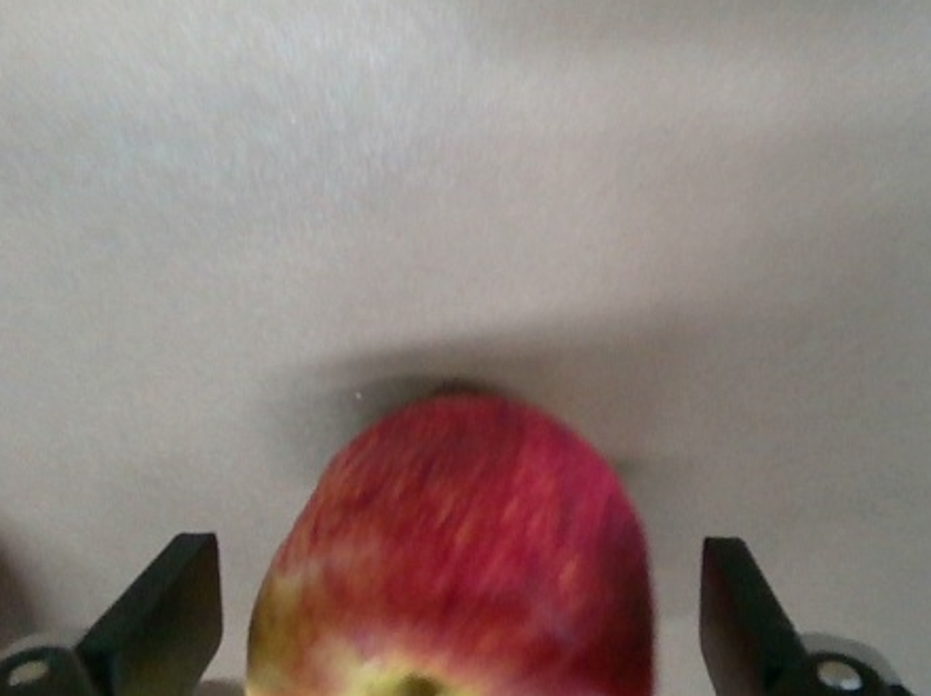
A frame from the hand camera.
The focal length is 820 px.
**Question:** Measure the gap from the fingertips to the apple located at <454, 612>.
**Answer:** around 5.1 centimetres

